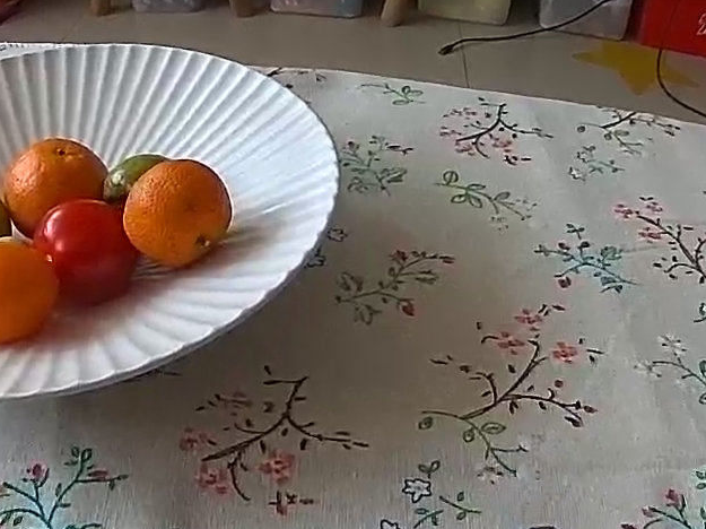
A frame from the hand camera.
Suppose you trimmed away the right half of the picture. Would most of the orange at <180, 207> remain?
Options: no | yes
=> yes
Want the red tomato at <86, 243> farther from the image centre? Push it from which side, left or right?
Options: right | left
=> right
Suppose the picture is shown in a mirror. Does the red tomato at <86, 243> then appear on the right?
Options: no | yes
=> yes
